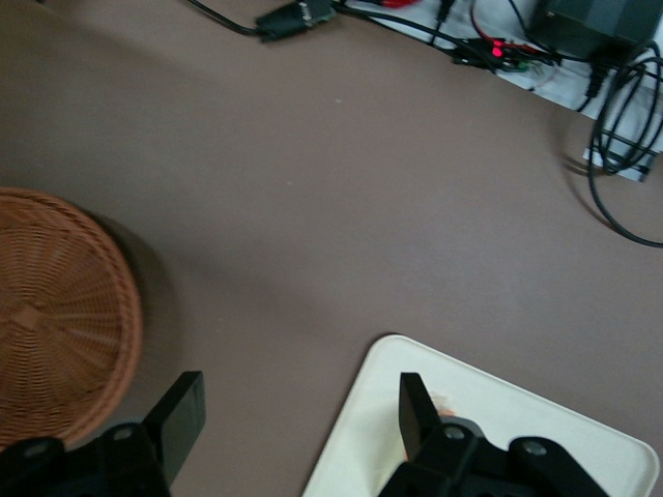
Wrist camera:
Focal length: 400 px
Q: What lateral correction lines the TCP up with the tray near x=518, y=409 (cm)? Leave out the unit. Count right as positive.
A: 23.7
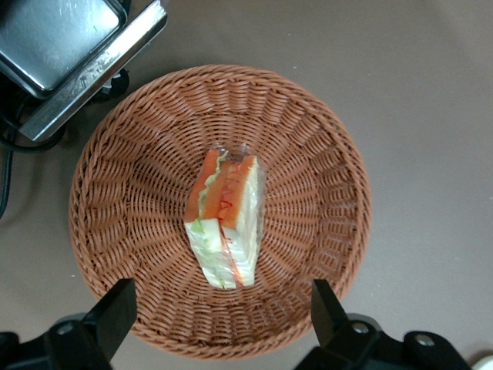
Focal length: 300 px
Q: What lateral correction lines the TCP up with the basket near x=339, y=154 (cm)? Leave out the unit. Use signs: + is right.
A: 10.3
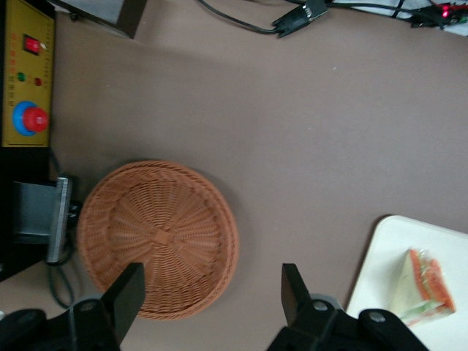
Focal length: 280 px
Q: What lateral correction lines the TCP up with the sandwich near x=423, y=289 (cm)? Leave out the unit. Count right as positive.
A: 31.5
